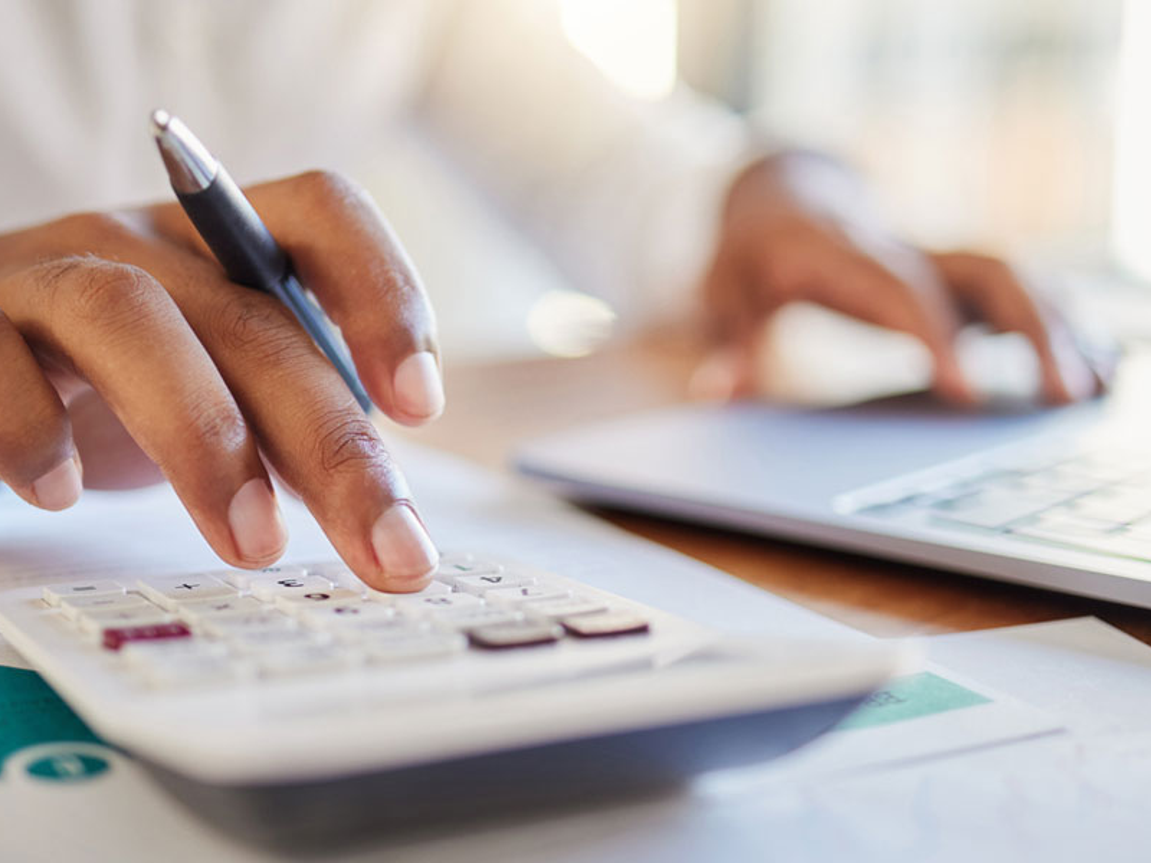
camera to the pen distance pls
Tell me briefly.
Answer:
The depth at the pen is 41.3 centimeters.
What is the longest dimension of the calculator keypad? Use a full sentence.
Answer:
The longest visible dimension of the calculator keypad is 10.8 centimeters.
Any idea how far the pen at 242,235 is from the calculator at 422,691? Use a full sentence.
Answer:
Between the pen at 242,235 and the calculator at 422,691, the distance is 16.0 centimeters.
